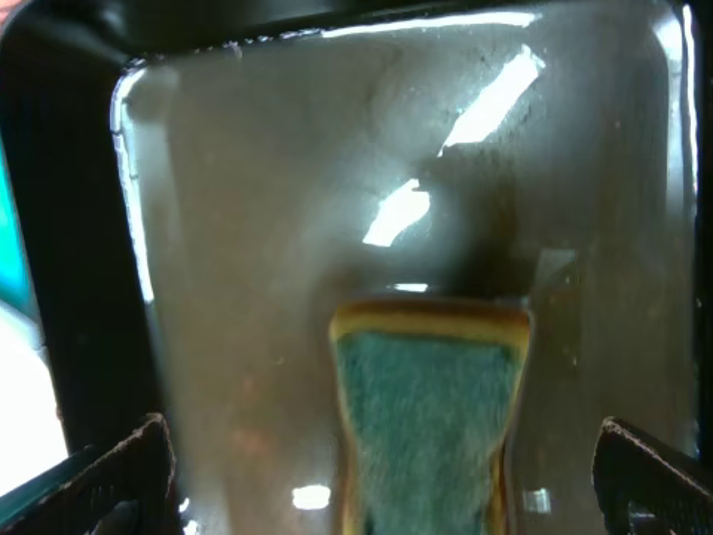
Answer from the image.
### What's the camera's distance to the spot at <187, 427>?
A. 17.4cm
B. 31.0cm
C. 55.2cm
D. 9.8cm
A. 17.4cm

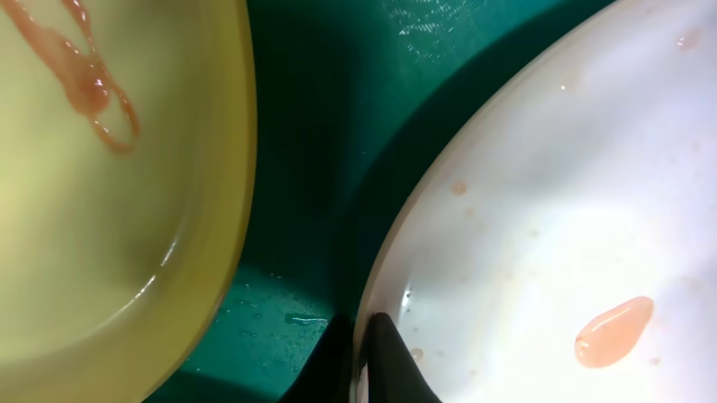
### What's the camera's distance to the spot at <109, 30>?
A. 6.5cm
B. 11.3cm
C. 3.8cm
A. 6.5cm

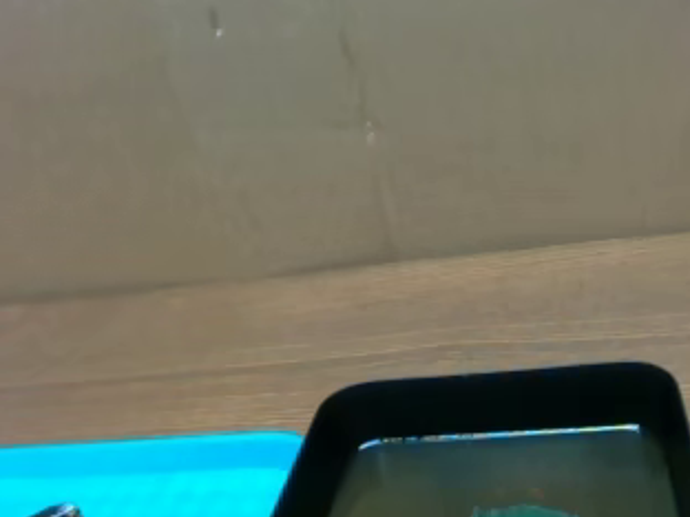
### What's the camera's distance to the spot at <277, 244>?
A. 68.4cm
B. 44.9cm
A. 68.4cm

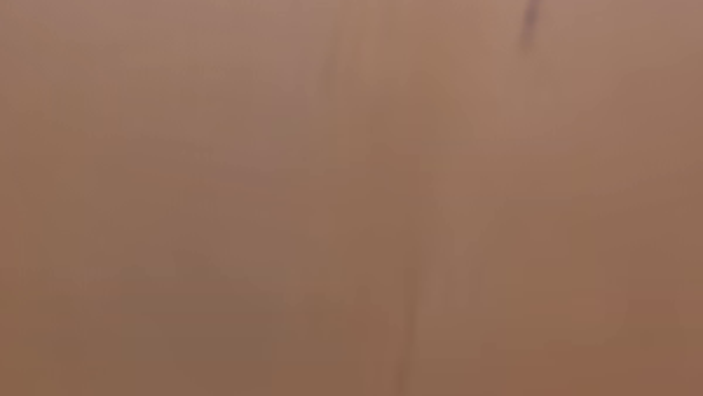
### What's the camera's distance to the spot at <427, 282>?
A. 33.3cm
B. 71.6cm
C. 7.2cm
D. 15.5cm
B. 71.6cm

